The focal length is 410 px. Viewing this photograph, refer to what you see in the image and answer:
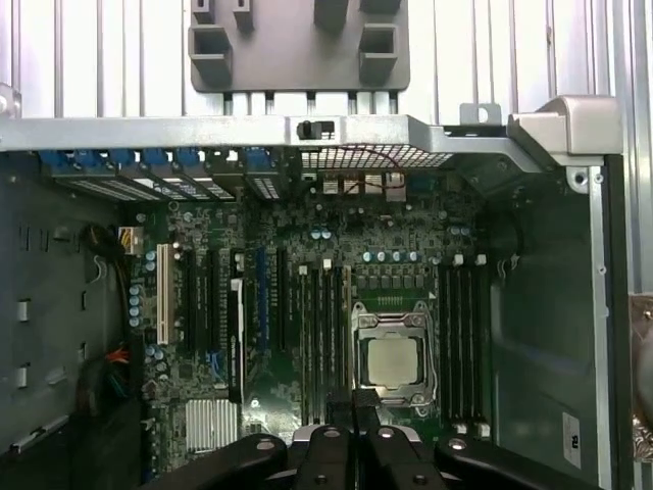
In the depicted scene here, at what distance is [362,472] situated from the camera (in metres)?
0.122

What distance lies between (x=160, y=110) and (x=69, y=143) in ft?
0.625

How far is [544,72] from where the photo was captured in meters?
0.393

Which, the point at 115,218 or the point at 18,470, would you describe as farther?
the point at 115,218

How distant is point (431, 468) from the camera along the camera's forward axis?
9.6cm

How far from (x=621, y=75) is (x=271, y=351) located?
43.2 centimetres

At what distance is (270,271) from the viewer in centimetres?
35.9

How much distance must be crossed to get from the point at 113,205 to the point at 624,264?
0.367 m

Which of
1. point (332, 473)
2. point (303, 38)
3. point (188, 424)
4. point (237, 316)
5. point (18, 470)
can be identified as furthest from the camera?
point (303, 38)

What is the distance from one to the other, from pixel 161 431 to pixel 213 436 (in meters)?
0.048

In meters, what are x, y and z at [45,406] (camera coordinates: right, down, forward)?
(-0.177, 0.099, 0.254)

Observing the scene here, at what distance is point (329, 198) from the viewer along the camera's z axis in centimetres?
36.1

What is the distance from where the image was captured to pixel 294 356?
35.8 cm

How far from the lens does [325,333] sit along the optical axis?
0.358m

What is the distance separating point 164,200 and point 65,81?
160 millimetres

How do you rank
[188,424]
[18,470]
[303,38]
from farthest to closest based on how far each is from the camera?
[303,38], [188,424], [18,470]

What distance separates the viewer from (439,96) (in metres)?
0.390

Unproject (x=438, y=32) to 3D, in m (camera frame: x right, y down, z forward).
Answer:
(0.111, -0.214, 0.393)

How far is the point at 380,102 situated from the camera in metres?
0.389

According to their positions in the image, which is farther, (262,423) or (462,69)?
(462,69)

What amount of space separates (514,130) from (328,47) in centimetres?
22.5

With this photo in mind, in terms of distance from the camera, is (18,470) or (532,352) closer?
(18,470)

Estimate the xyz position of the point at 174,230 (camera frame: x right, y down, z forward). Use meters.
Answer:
(-0.132, -0.018, 0.357)
